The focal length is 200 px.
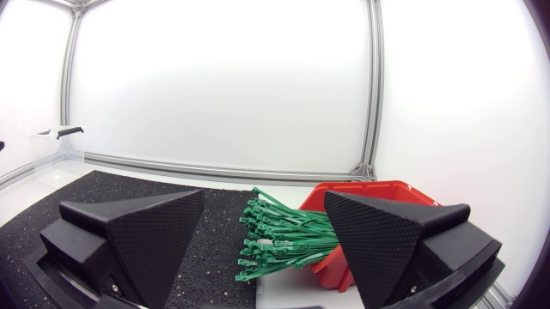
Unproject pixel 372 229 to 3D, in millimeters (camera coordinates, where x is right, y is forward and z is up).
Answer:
(43, 65, -34)

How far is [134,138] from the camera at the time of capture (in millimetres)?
610

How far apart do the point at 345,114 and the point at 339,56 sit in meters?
0.20

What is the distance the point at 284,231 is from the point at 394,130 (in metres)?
0.46

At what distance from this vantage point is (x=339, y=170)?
0.65 metres

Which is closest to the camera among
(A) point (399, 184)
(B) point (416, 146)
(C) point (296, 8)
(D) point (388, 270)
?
(D) point (388, 270)

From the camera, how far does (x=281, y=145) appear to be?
62.9 centimetres

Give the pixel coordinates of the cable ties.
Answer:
(279, 235)

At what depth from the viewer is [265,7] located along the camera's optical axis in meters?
0.53

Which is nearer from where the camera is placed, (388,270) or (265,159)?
(388,270)

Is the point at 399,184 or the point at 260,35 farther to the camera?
the point at 260,35

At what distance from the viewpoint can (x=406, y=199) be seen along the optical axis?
289mm

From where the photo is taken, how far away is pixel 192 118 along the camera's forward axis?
0.60m

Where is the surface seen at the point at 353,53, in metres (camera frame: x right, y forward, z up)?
(0.296, 0.569, 0.312)

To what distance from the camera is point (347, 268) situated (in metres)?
0.19

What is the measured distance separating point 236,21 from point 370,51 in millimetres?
464

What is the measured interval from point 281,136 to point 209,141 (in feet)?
0.77

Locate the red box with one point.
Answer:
(377, 193)

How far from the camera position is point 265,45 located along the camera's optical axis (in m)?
0.56
